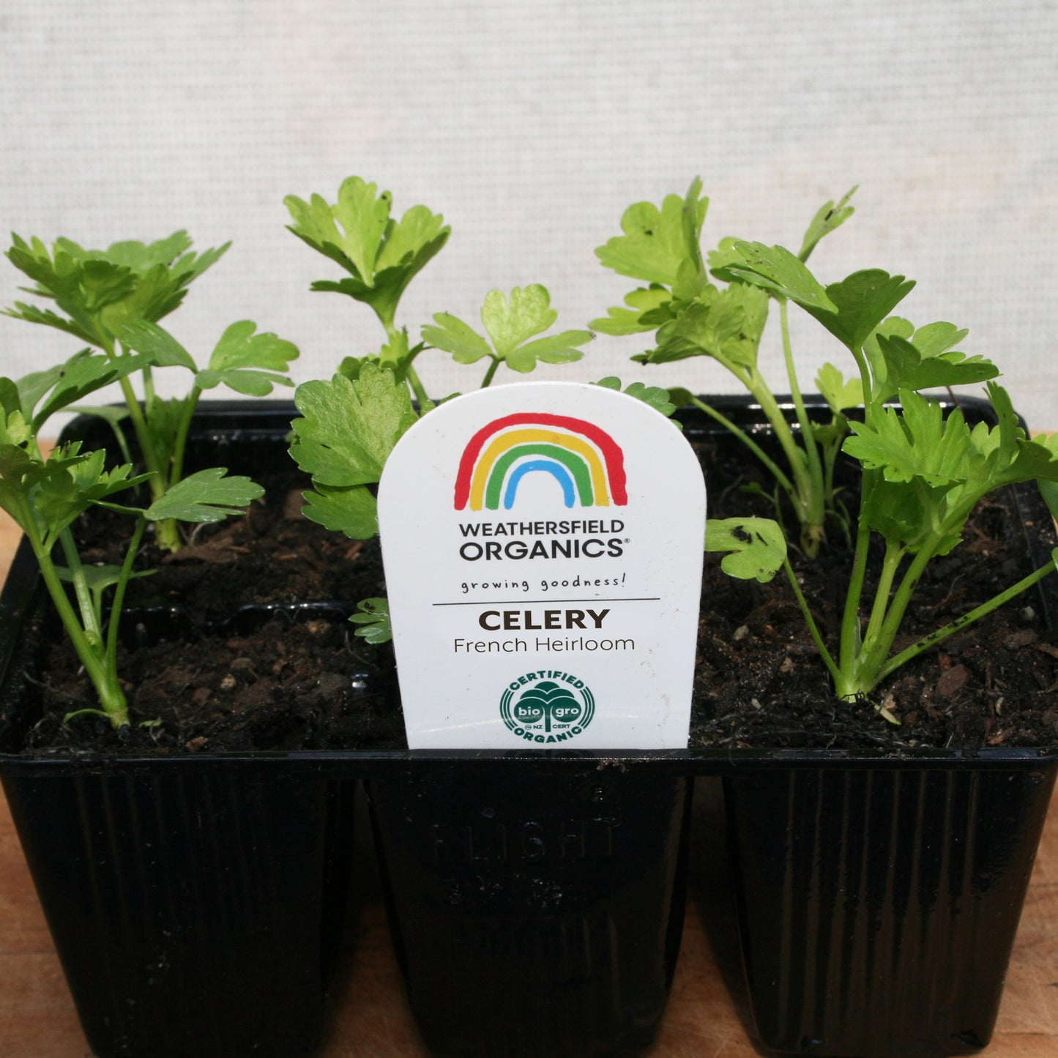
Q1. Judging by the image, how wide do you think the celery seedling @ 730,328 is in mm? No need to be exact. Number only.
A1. 47

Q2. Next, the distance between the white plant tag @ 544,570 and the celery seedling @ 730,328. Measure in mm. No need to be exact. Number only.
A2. 78

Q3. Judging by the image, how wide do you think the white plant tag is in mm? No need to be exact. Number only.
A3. 54

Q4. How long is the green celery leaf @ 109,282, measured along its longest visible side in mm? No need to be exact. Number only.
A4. 41

